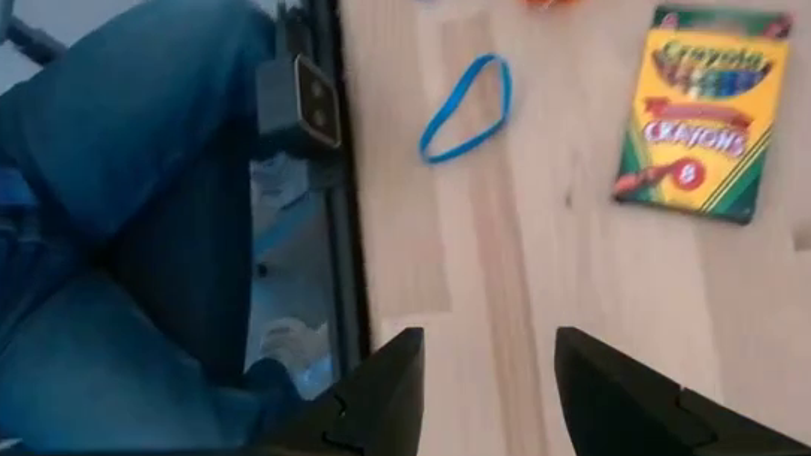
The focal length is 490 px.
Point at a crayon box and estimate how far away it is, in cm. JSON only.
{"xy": [716, 50], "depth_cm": 26.1}
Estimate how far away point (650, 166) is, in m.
0.261
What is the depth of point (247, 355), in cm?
68.7
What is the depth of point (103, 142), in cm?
63.3
